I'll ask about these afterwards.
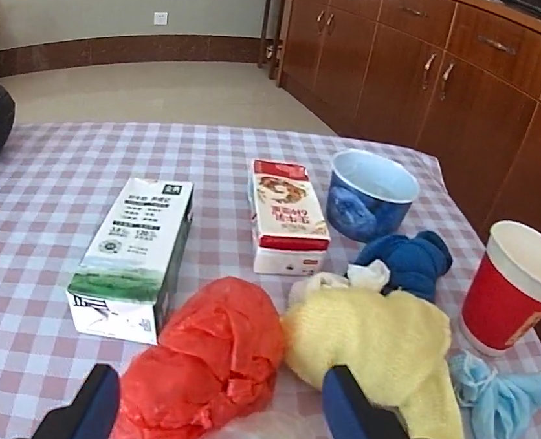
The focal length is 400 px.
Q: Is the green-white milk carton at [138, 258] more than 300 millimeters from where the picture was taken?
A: No.
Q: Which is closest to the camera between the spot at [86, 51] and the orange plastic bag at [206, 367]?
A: The orange plastic bag at [206, 367].
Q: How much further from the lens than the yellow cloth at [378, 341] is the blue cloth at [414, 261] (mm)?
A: 71 millimeters.
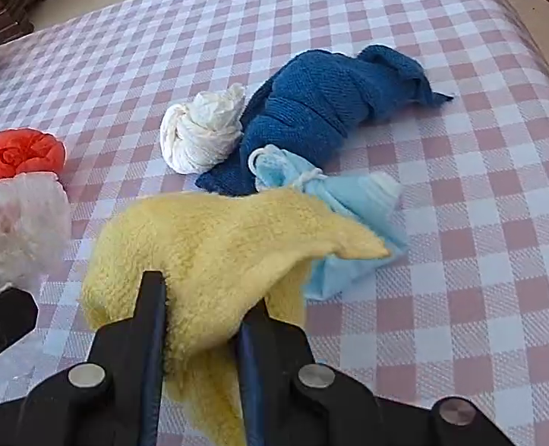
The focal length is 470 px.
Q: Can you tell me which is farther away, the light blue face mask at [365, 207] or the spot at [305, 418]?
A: The light blue face mask at [365, 207].
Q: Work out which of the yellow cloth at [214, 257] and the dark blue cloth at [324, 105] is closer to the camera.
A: The yellow cloth.
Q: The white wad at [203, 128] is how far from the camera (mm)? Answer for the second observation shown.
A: 234 millimeters.
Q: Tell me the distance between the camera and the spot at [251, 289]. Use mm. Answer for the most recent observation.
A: 115 millimeters.
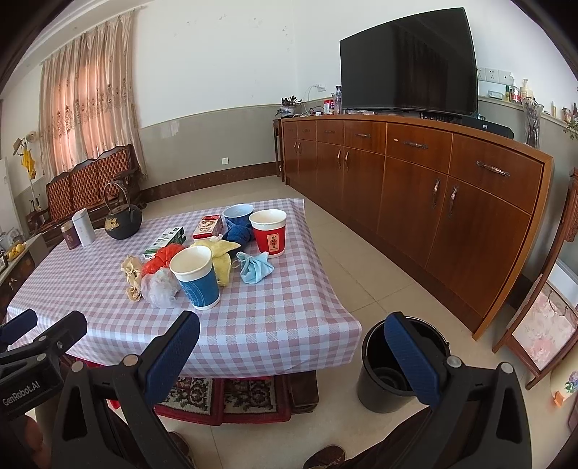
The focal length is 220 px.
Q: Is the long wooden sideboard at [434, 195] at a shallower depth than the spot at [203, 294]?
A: No.
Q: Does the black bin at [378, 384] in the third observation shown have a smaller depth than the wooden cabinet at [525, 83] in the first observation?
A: Yes.
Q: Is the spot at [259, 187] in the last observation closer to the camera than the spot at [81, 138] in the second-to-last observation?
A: No.
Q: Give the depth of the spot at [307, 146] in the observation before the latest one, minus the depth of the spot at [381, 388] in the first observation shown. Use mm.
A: 34 millimeters.
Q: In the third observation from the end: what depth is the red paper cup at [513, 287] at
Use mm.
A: 222 millimeters.
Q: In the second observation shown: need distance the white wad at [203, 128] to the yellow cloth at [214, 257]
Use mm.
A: 127 millimeters.
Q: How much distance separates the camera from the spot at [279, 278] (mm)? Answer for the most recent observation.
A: 393 millimeters.
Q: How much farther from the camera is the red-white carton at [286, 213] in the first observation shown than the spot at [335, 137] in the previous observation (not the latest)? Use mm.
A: 71 millimeters.
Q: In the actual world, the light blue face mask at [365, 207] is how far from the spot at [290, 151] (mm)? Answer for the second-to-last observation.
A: 52 millimeters.
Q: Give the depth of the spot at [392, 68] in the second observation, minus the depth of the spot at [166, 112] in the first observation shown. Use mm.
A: -1510 millimeters.
